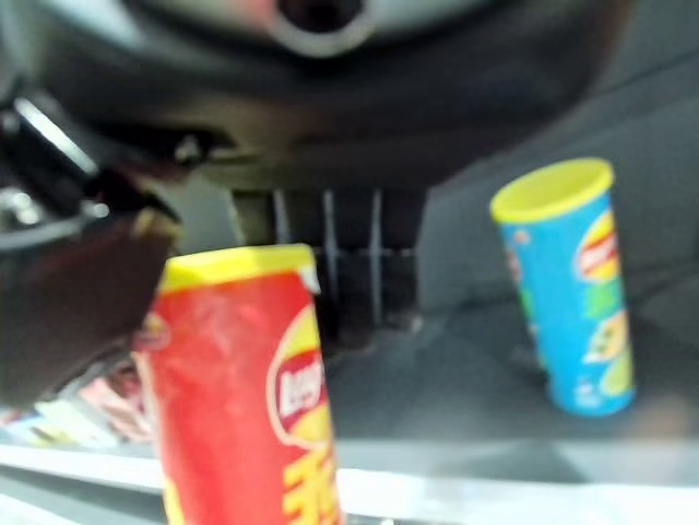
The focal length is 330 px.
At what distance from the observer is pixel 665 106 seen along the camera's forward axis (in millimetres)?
284

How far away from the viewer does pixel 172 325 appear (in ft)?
0.292

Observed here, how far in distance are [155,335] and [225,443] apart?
38mm

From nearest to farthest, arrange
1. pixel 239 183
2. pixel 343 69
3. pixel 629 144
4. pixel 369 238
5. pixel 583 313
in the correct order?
pixel 343 69 → pixel 239 183 → pixel 369 238 → pixel 583 313 → pixel 629 144

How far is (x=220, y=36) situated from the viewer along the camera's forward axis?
0.041m

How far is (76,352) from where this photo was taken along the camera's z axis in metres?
0.064

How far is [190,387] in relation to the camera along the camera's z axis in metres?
0.092

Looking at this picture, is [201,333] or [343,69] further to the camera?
[201,333]

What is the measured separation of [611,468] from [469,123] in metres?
0.291

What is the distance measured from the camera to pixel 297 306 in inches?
3.97

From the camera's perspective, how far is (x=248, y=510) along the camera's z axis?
100 millimetres

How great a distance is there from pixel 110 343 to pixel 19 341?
0.014 metres

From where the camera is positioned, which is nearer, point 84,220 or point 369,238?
point 84,220

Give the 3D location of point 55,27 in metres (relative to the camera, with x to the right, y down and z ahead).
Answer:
(-0.034, -0.029, 0.038)

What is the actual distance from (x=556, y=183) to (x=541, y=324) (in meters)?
0.107

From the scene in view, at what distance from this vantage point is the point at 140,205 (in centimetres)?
6.6

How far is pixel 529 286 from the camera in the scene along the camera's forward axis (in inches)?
9.77

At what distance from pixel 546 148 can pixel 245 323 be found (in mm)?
357

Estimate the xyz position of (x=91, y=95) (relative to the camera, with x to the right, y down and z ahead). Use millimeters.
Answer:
(-38, -26, 49)

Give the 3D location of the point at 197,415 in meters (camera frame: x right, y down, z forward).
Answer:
(-0.043, 0.041, 0.094)

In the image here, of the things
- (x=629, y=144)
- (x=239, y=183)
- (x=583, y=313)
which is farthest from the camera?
(x=629, y=144)

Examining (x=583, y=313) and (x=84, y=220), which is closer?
(x=84, y=220)

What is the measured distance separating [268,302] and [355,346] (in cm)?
3.9
